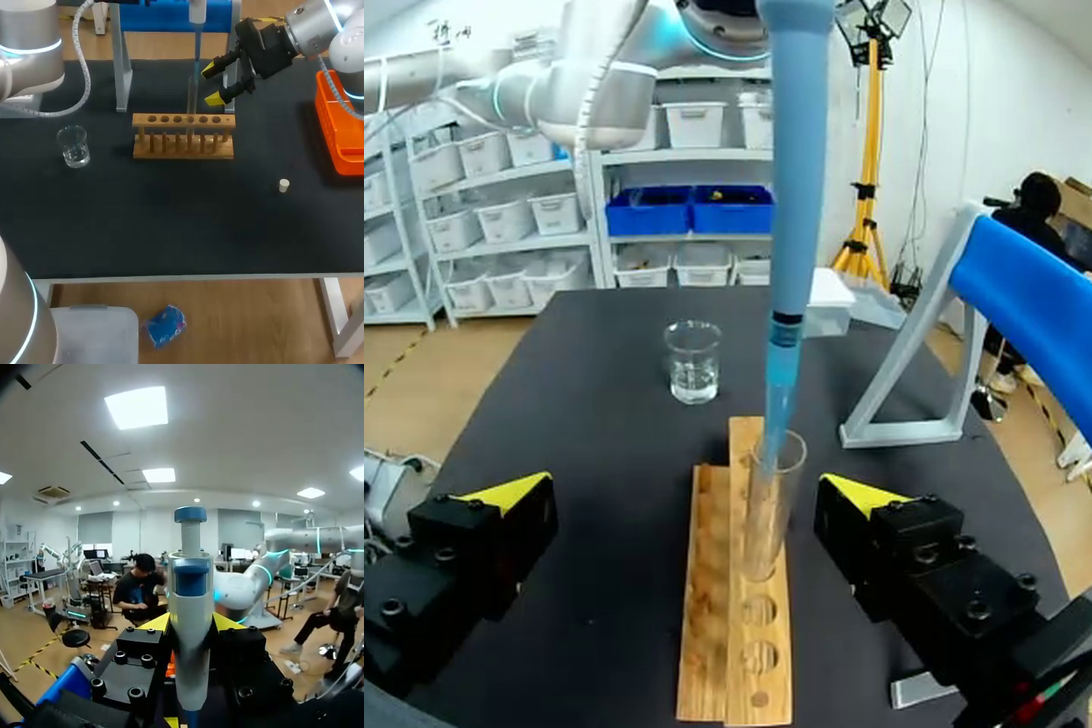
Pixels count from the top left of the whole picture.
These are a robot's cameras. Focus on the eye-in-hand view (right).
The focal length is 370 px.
(1) By how much does the camera's distance to the spot at column 742, row 422 exceed its distance to the test tube at column 767, row 519? Give it in centimeters.
Solution: 15.0 cm
(2) Estimate the distance that separates the test tube at column 767, row 519 and the spot at column 609, row 427. Give it in centimeters.
Solution: 29.5 cm
(3) The spot at column 844, row 130 is how far from the camera? Give it in centimeters.
Solution: 187.8 cm
(4) Nearer to camera: the spot at column 539, row 208, or the spot at column 452, row 454?
Solution: the spot at column 452, row 454
(5) From where this photo was taken, how far away is the spot at column 478, row 321? Give it in centimeters.
Solution: 205.9 cm
(6) Which of the spot at column 559, row 357 and the spot at column 609, row 427 is the camera farther from?
Solution: the spot at column 559, row 357
(7) how far the spot at column 742, row 422 from the spot at column 478, row 321
Give it in centimeters.
Solution: 244.6 cm
